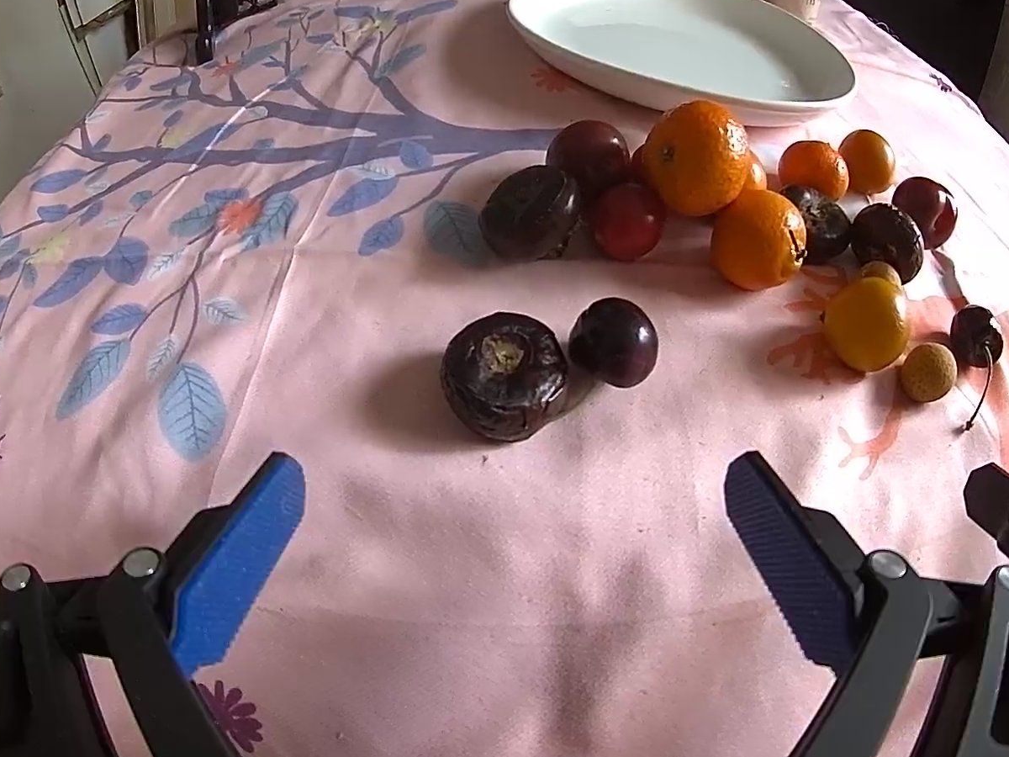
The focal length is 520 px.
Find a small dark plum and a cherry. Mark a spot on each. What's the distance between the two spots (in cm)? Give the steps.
Small dark plum: at (612, 341), depth ≈ 15.5 cm
Cherry: at (626, 219), depth ≈ 19.5 cm
Offset across the image ≈ 4.6 cm
Depth offset = 19.5 - 15.5 = 4.0 cm
Distance = √(offset across the image² + depth offset²) = √(4.6² + 4.0²) = 6.1 cm
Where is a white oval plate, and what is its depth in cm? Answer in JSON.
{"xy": [659, 41], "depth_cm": 34.7}
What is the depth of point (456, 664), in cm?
11.5
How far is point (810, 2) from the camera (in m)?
0.41
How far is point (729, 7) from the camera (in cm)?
37.6
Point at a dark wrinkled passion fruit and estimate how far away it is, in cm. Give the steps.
Position in the image: (504, 367)
Opposite edges: (477, 321), (534, 433)
Apparent size = √((534 - 477)² + (433 - 321)²) = 126 px
Actual size ≈ 4.0 cm
Distance from the camera = focal length · actual size / apparent size = 520 · 4.0 / 126 = 16.5 cm
